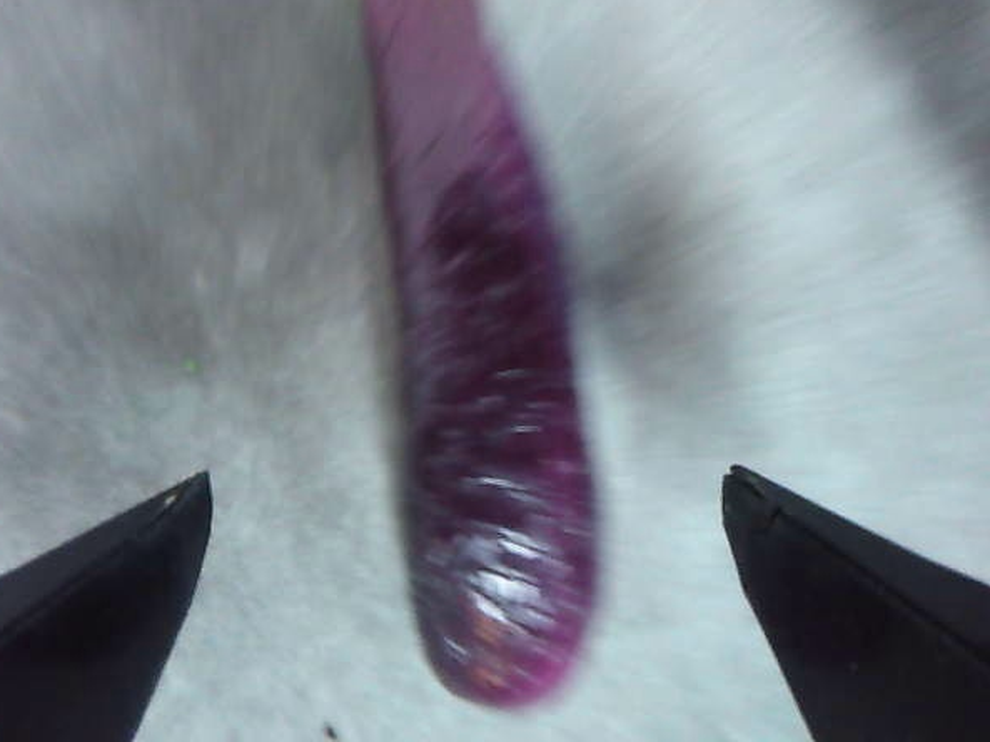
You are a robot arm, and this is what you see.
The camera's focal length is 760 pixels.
1. How far left/right must the TCP travel to sit in line with the eggplant at (x=496, y=495)?
5mm right
2. Robot, how far up or down in your own frame do you need to shift to line up with the eggplant at (x=496, y=495)?
5mm down
3. How much more forward travel do the fingers need to be level with the eggplant at (x=496, y=495)?
about 8mm
